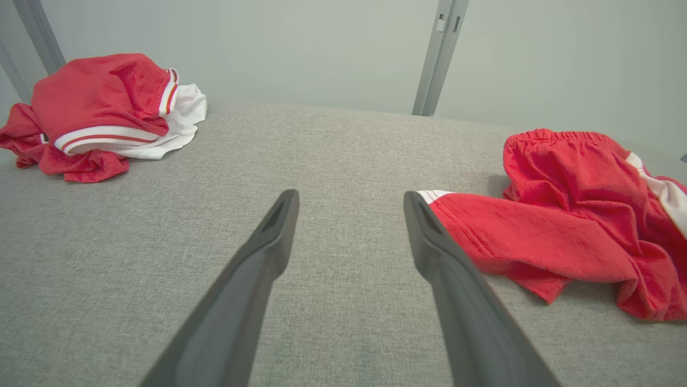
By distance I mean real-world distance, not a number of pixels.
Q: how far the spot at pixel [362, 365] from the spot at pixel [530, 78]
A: approx. 862 mm
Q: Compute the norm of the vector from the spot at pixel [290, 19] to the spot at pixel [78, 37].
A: approx. 558 mm
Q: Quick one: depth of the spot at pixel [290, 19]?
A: approx. 630 mm
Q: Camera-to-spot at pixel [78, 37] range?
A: approx. 638 mm
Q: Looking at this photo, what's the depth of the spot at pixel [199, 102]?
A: approx. 362 mm
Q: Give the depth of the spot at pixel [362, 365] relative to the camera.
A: approx. 152 mm
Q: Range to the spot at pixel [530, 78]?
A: approx. 716 mm
